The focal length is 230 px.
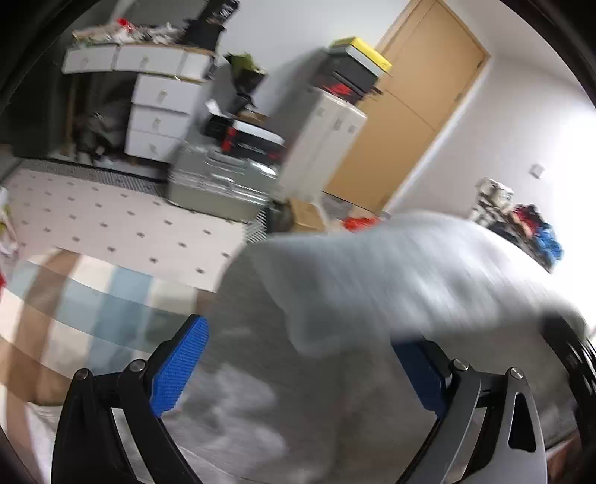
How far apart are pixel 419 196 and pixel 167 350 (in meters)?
1.990

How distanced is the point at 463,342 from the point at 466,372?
3.9 centimetres

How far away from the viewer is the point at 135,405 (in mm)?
42

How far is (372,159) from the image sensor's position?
69.60 inches

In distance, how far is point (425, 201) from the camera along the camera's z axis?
5.286 ft

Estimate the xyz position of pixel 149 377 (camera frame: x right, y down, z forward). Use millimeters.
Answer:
(-48, 40, 56)

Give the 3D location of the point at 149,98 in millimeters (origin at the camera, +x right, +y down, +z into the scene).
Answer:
(-758, -804, 799)

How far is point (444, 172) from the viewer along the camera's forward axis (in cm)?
146.6

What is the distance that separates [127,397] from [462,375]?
106mm

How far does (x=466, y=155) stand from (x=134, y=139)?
2208 millimetres

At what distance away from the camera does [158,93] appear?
0.800 meters

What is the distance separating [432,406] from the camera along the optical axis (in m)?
0.058

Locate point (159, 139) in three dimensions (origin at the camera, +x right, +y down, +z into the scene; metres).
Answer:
(-0.748, -0.628, 0.986)

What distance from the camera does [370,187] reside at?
1.956 meters

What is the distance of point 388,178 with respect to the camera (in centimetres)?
190.8

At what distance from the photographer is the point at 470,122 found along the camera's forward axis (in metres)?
1.226

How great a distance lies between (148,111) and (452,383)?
140.0 centimetres
